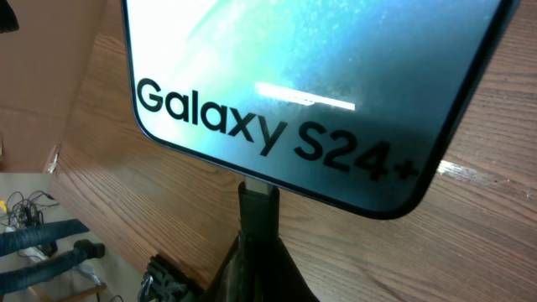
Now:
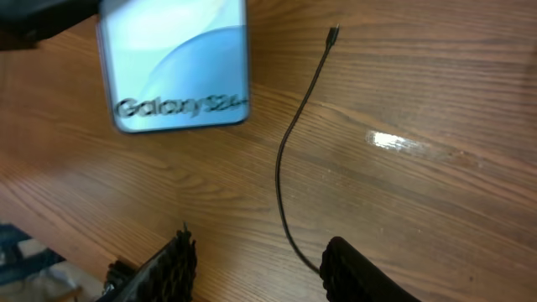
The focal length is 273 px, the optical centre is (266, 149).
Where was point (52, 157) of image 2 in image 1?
[110, 153]
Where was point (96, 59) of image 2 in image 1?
hidden
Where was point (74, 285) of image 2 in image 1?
[98, 281]
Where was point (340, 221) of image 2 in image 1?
[378, 236]
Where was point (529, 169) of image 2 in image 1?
out of view
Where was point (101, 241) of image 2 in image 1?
[145, 234]
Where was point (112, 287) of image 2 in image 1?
[151, 278]
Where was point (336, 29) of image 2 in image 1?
hidden
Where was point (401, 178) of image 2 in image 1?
[443, 200]
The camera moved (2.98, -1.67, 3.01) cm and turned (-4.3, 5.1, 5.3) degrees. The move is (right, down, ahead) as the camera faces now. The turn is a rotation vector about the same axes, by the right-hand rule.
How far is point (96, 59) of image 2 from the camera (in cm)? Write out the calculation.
Same point in image 1: hidden, so can't triangulate
Estimated depth: about 49.4 cm
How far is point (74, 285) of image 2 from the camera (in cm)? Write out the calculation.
Same point in image 1: (98, 281)
Lens distortion: small
Corrected for the turn = (98, 281) rotated by (4.3, -5.1, -5.3) degrees = (82, 280)
Shift in x = 82 - 74 = 8 px, too small to triangulate
Estimated depth: about 176.0 cm
